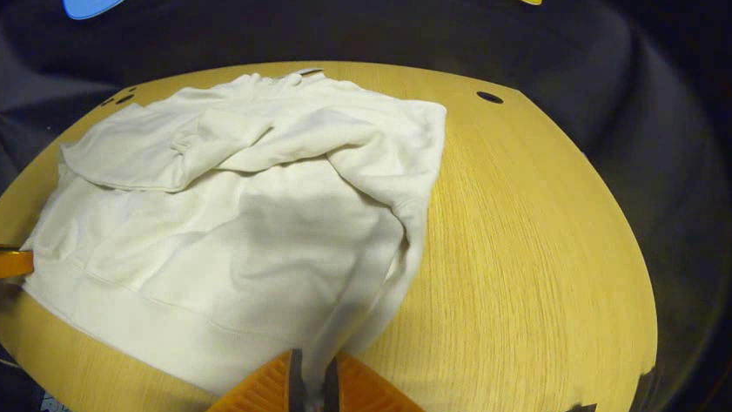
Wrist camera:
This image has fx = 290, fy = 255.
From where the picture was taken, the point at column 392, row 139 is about 283 mm away.
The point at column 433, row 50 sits 517 mm from the camera.
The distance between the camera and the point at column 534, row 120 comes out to 436 mm.
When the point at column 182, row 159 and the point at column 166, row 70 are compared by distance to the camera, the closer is the point at column 182, row 159.
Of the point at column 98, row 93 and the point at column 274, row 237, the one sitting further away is the point at column 98, row 93.
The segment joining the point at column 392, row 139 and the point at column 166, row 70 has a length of 682 mm.
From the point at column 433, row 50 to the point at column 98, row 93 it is 938 mm.
